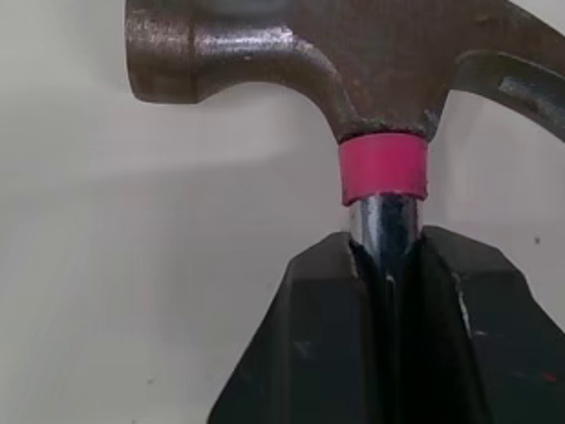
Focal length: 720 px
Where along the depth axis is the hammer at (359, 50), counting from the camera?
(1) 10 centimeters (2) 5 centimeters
(1) 10 centimeters
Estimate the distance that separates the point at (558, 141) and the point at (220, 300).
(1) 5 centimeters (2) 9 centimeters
(1) 5 centimeters
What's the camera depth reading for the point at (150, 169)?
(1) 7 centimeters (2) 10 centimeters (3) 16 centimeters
(2) 10 centimeters
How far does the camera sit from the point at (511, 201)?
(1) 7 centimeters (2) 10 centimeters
(2) 10 centimeters
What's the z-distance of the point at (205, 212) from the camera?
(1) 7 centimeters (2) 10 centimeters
(2) 10 centimeters
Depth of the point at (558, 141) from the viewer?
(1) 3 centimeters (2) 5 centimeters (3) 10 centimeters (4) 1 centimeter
(3) 10 centimeters
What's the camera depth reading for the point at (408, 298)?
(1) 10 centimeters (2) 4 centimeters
(1) 10 centimeters
